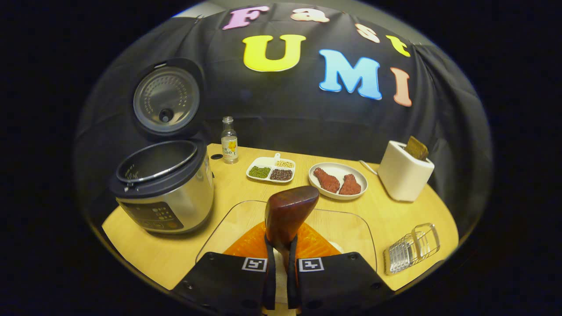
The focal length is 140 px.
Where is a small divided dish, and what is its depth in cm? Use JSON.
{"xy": [264, 161], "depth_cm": 54.9}
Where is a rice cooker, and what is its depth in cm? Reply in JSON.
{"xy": [176, 201], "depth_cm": 15.6}
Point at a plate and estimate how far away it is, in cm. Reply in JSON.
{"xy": [336, 169], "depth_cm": 50.9}
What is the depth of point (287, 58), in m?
0.523
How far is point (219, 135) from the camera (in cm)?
73.7
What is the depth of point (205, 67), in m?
0.520
